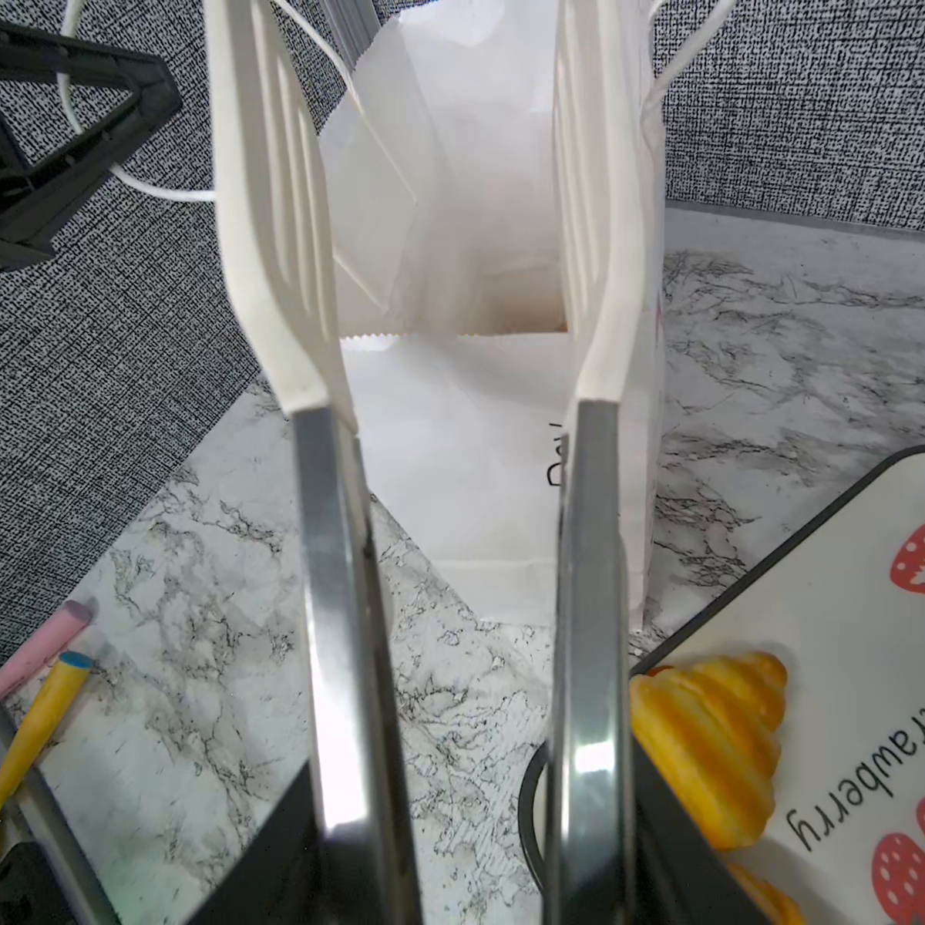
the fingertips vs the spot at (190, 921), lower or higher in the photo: higher
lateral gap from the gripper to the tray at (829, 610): 21.1 cm to the right
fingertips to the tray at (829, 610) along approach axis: 17.1 cm
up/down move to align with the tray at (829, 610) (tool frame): 13.5 cm down
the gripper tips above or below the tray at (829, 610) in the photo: below
